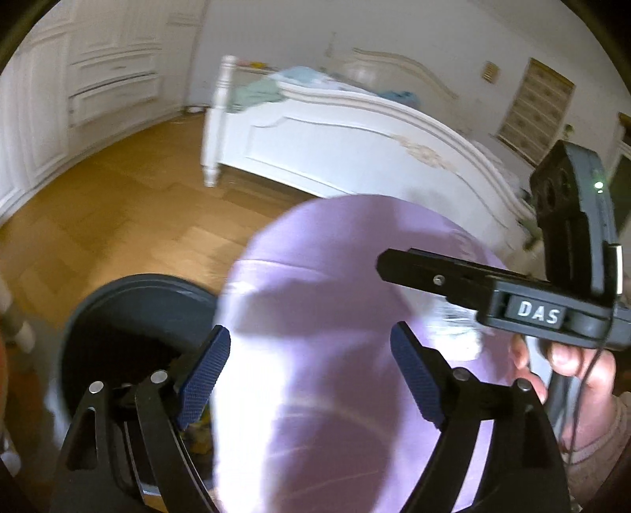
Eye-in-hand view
Prompt: Could you estimate how far pixel (x=284, y=67) is from the camera in centimetres? Reply in plain English.
Response: The depth is 213.7 cm.

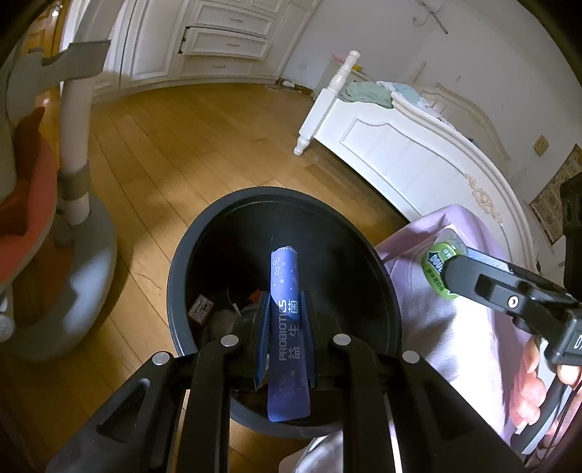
Prompt: Could you estimate how far pixel (x=250, y=75) is from the camera in centimetres? Reply in plain English.
Response: The depth is 176.7 cm.

